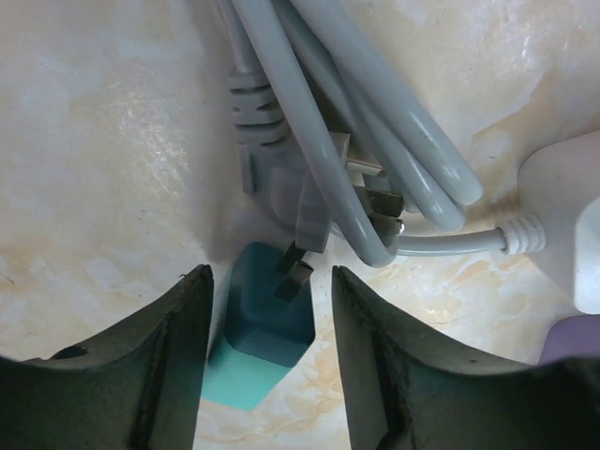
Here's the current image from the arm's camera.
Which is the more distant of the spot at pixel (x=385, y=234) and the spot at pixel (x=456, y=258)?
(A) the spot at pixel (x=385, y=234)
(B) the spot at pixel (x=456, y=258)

(B)

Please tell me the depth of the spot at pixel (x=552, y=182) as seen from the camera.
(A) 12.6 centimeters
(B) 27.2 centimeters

(A)

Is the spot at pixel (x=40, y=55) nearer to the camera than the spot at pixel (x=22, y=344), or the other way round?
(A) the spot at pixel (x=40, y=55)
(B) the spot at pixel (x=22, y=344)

(A)

